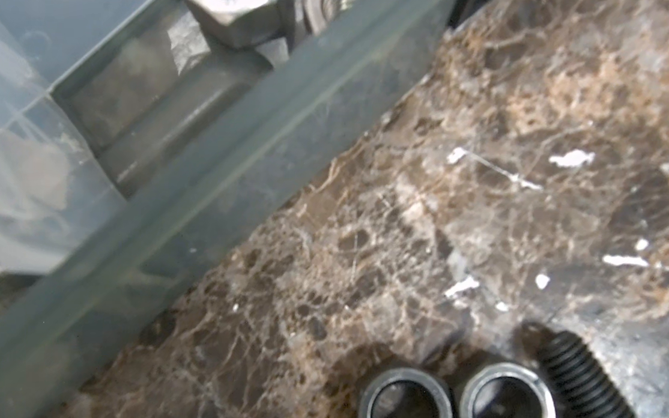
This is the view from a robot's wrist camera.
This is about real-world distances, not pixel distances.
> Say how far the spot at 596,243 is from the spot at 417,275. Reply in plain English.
The vector from the spot at 596,243 to the spot at 417,275 has a length of 4.5 cm.
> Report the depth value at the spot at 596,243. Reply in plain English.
The photo places the spot at 596,243 at a depth of 10.2 cm.
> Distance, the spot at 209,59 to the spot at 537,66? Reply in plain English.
The direct distance between the spot at 209,59 and the spot at 537,66 works out to 8.6 cm.
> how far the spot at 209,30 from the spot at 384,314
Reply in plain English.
The segment joining the spot at 209,30 and the spot at 384,314 has a length of 8.1 cm.
